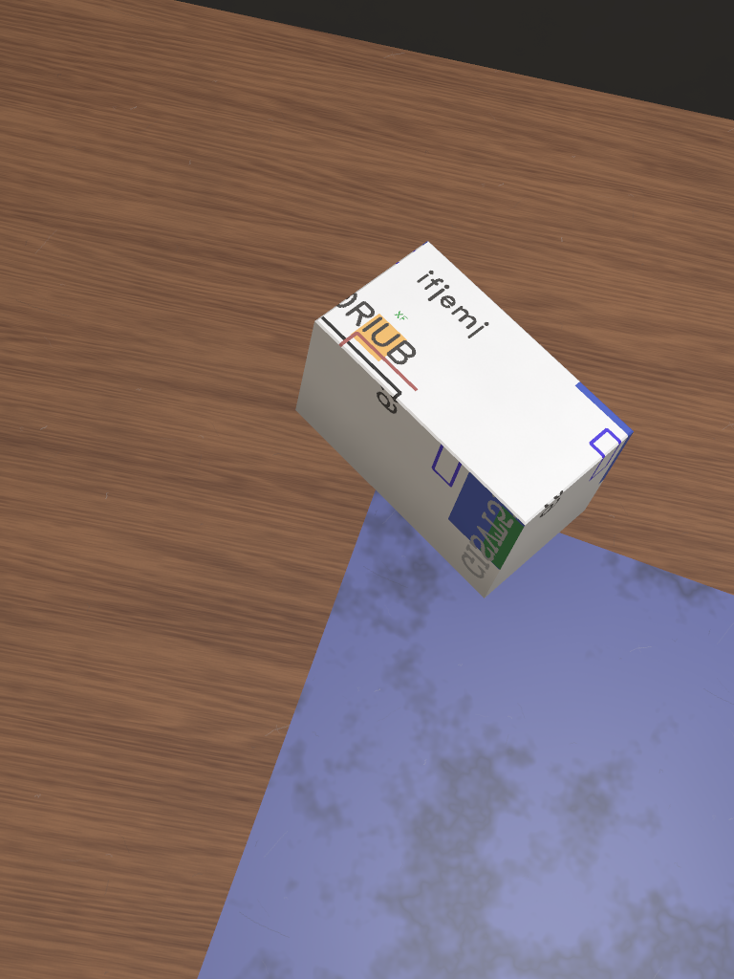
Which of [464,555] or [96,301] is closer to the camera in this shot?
[464,555]

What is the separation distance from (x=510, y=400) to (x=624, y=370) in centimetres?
12.7

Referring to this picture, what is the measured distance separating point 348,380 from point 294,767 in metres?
0.160

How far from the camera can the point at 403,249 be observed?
723 millimetres

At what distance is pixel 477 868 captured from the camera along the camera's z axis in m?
0.585

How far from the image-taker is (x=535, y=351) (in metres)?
0.616

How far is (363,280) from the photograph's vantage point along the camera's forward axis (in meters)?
0.711

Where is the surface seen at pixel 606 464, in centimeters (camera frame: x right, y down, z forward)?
(10.0, -1.1, 61.6)

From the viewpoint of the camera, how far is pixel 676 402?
0.705m

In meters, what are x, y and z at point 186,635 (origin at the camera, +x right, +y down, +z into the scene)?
(-0.075, 0.061, 0.613)

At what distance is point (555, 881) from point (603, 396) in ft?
0.766

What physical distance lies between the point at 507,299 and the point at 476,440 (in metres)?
0.149

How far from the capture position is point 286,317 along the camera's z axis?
69.4cm

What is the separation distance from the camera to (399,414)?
0.600 meters

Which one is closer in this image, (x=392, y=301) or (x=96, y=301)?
(x=392, y=301)

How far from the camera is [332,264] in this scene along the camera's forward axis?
712 mm

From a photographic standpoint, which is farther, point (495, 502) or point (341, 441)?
point (341, 441)
